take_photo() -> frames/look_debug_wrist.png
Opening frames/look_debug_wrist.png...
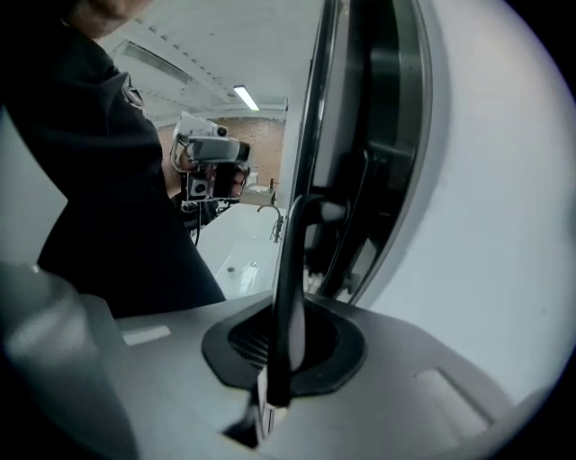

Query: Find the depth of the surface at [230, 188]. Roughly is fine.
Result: Around 207 millimeters.
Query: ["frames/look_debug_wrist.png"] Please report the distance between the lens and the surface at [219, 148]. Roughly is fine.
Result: 142 millimeters, roughly.
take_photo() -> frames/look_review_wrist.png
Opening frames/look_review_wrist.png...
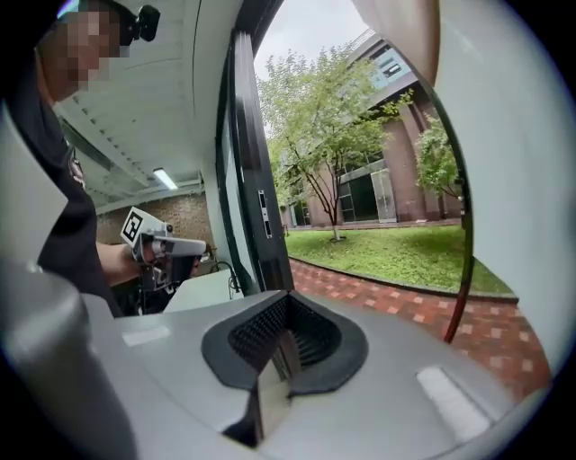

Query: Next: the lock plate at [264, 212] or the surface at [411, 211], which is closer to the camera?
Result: Looks like the lock plate at [264, 212].
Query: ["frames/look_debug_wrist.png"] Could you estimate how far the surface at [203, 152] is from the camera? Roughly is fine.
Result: 146 millimeters or so.
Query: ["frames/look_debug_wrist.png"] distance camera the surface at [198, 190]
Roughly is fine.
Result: Depth: 208 millimeters.
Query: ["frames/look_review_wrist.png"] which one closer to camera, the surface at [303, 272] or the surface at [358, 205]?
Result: That would be the surface at [303, 272].
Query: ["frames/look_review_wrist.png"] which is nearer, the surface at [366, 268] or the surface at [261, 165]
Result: The surface at [261, 165] is closer to the camera.
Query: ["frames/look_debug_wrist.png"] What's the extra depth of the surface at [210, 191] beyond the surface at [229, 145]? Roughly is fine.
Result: Estimated 86 millimeters.
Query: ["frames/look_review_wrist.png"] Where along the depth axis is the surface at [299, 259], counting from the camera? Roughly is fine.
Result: The surface at [299, 259] sits about 3569 millimeters away.
